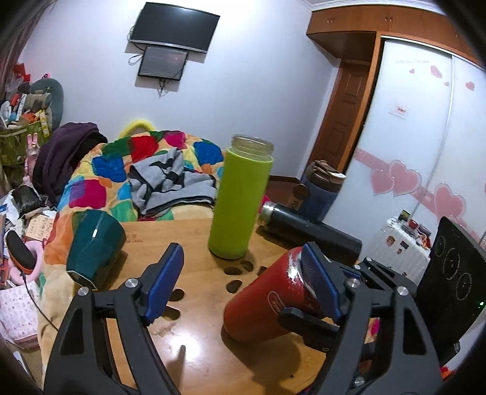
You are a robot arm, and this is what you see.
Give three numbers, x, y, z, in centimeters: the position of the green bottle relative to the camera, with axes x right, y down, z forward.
(0.7, -4.0, 21.3)

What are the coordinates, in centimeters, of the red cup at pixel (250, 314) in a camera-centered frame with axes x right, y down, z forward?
(0.6, 9.6, 13.1)

